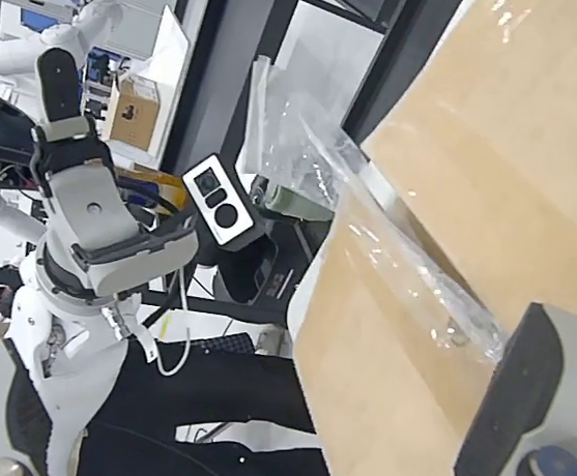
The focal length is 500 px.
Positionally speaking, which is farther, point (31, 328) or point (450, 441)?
point (31, 328)

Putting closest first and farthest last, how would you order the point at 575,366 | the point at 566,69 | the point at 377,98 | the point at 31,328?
the point at 575,366
the point at 566,69
the point at 31,328
the point at 377,98

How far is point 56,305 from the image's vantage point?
0.382m

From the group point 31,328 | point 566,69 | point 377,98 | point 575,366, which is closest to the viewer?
point 575,366

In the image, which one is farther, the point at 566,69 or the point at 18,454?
the point at 566,69

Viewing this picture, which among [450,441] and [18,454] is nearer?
[18,454]

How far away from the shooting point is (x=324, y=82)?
6.453 feet

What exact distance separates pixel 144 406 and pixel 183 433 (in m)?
0.163

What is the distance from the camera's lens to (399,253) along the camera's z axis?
7.18 inches

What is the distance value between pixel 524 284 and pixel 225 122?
56.9 cm

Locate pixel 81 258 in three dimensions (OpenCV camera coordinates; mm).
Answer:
(-120, 14, 291)

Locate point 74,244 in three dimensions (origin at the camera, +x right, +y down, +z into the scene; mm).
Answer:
(-126, 6, 294)

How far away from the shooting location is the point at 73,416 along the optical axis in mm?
455

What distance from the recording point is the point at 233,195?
0.363 meters

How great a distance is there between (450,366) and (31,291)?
35.7cm

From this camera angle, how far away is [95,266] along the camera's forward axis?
27.9cm

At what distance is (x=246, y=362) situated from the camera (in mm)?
992

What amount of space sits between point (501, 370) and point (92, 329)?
37.6cm

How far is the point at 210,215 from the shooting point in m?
0.365

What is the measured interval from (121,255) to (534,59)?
0.220 meters

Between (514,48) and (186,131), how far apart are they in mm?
793

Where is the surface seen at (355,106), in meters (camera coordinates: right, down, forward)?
(0.132, -0.246, 0.975)

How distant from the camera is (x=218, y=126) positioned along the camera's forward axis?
2.259 feet
